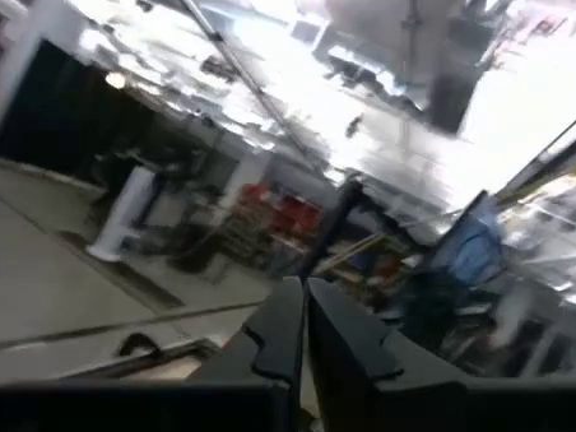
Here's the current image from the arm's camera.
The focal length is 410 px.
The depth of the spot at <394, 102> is 143 in.
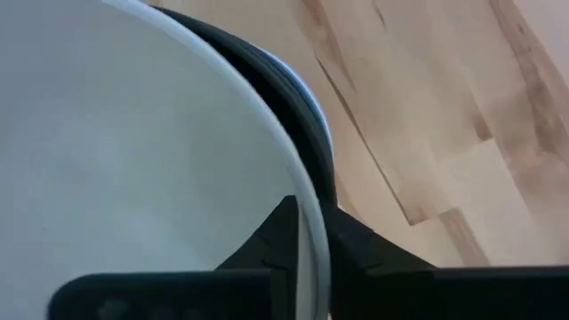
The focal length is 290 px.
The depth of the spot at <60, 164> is 5 in.
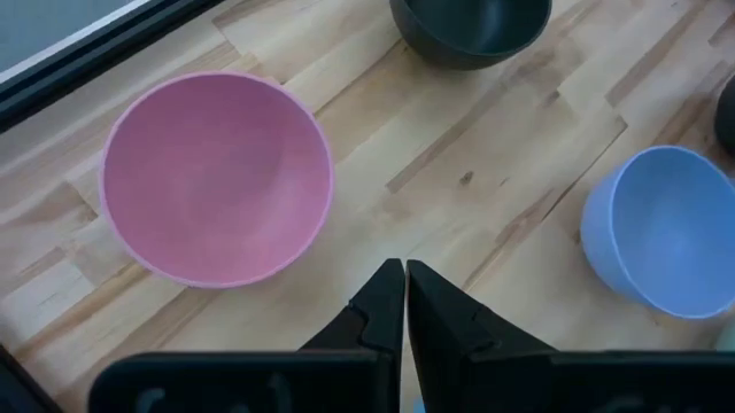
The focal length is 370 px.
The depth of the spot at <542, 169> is 15 in.
